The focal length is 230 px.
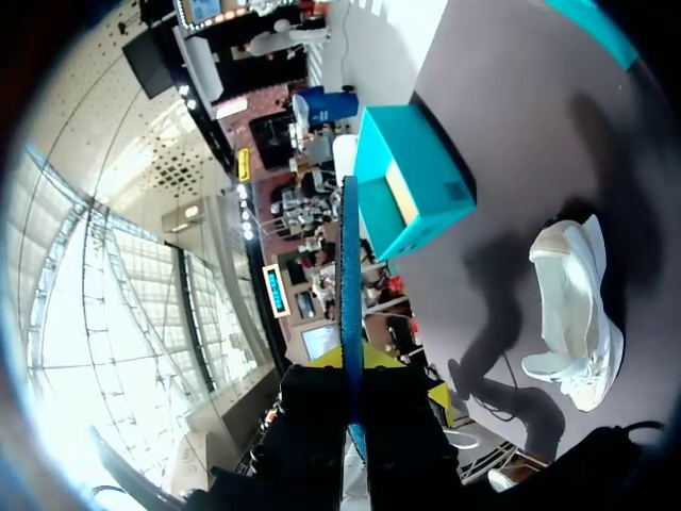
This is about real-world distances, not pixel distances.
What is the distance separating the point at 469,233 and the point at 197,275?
6.844 metres

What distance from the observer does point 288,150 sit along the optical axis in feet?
18.732

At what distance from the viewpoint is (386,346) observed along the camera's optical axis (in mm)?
2563

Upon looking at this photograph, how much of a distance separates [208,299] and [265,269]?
2212mm

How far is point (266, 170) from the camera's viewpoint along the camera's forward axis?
19.792ft

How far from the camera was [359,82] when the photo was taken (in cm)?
222.7

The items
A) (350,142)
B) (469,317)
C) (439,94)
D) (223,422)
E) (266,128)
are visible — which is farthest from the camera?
(266,128)

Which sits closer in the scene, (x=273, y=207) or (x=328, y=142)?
(x=328, y=142)

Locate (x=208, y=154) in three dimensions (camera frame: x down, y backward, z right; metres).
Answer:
(-3.163, -5.021, -4.355)

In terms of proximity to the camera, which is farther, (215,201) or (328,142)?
(215,201)

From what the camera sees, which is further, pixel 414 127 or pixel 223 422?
pixel 223 422

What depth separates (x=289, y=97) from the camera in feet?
16.426

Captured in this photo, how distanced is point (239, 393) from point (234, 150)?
23.577 ft

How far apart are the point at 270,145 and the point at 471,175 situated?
21.922 feet

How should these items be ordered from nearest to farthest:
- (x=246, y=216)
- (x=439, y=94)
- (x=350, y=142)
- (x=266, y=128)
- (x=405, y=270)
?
(x=439, y=94) < (x=405, y=270) < (x=350, y=142) < (x=266, y=128) < (x=246, y=216)

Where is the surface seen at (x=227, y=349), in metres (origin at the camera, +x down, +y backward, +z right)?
(2.552, -5.402, -3.731)

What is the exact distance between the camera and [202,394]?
3765mm

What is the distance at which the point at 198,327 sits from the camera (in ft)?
15.882

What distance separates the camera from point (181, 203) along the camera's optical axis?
501.6 cm

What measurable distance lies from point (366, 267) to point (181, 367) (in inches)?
195.14

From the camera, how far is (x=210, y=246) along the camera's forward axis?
18.645ft

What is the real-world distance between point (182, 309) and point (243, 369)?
2.537m

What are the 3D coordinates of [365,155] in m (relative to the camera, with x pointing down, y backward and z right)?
(-0.313, -0.612, 0.030)
